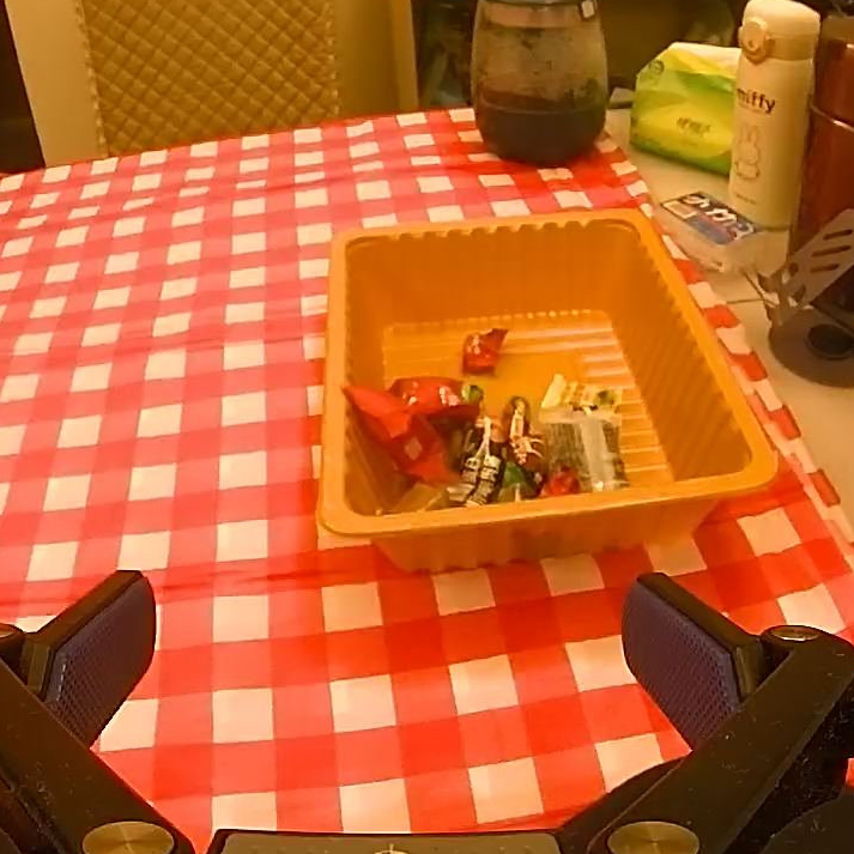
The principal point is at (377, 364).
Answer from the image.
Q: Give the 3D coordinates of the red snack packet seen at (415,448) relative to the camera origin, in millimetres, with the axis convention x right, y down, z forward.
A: (14, 41, 460)
